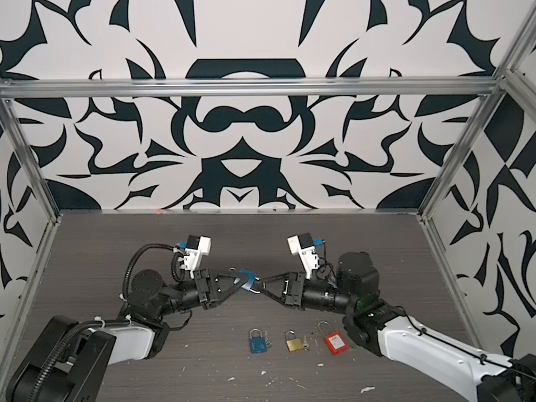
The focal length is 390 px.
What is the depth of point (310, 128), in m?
1.07
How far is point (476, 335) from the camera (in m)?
1.04
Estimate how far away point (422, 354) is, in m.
0.56
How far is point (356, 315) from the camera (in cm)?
68.5
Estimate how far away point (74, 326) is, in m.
0.55
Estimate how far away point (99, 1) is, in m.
0.82
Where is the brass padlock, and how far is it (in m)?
(293, 343), 0.965 m
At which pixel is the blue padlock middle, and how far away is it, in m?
(258, 344), 0.950 m
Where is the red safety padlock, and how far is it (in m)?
(335, 347), 0.936 m
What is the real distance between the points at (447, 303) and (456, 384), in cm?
62.3
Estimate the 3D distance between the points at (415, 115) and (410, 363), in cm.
72.6
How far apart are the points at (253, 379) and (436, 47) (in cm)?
87.1
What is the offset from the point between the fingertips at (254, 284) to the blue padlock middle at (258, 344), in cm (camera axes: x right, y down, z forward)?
2.5, 15.8, 16.9
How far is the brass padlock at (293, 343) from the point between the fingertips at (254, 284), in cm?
26.7
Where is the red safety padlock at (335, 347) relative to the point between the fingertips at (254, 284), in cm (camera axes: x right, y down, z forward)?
20.5, 16.1, 15.4
